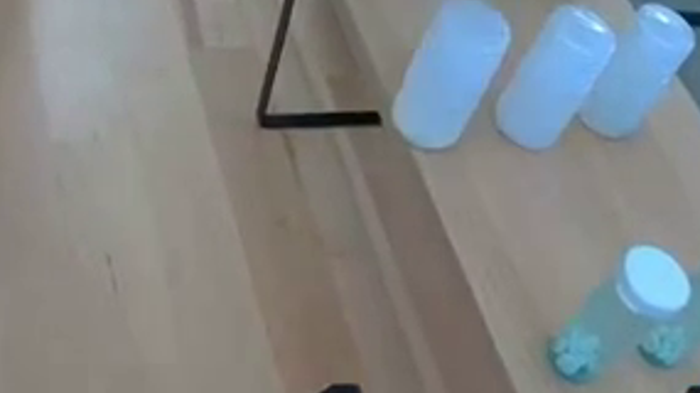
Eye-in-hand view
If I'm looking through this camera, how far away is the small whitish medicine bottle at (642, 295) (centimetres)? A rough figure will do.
27 centimetres.

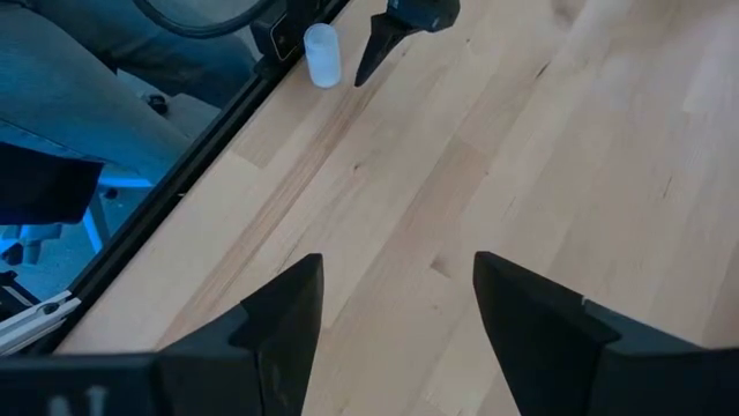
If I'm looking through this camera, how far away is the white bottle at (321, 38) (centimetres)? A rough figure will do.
35 centimetres.

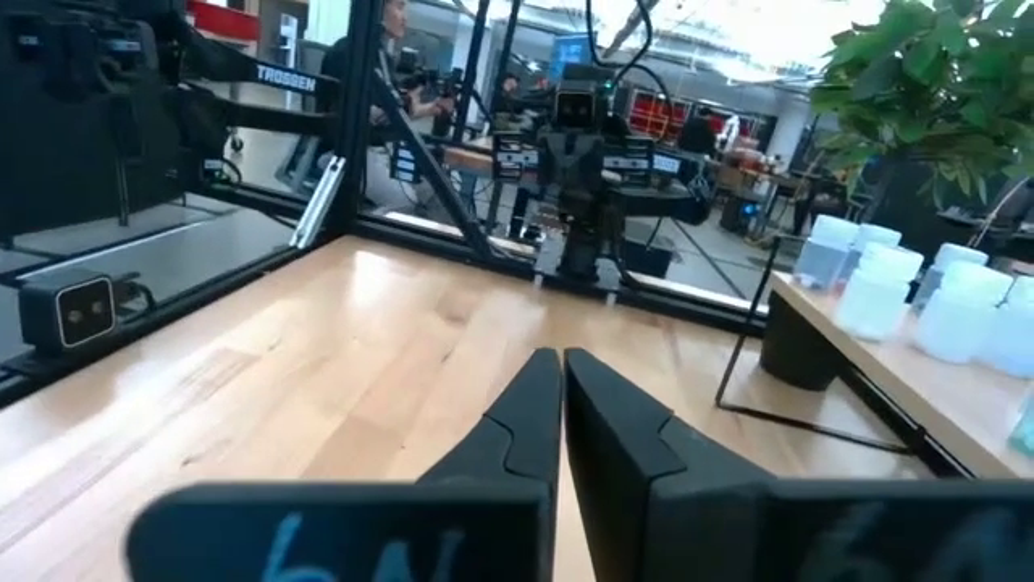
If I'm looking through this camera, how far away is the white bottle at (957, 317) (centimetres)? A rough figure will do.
33 centimetres.

